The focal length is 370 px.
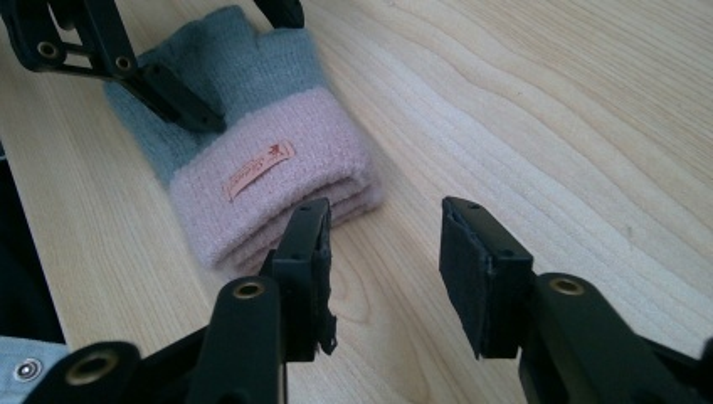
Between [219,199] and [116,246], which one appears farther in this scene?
[116,246]

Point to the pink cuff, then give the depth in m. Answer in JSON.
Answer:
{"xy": [278, 180], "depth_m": 0.141}

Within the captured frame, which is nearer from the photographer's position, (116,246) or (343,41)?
(116,246)

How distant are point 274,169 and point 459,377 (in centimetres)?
10.4

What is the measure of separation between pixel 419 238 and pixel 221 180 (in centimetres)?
8.5

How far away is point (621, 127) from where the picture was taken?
0.16 m

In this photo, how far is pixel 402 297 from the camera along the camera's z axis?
146mm

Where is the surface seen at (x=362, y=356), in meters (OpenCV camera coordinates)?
(0.003, 0.059, 0.141)

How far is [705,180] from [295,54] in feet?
0.62

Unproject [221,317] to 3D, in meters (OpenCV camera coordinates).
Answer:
(-0.023, 0.019, 0.061)

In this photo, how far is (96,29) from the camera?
14.1 centimetres

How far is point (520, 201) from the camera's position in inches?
6.01

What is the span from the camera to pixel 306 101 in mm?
159

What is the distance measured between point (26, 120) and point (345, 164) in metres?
0.22

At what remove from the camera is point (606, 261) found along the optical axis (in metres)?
0.14

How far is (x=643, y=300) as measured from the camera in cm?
13.2

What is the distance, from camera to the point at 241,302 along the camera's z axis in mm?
65

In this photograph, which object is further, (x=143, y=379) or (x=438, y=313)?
(x=438, y=313)
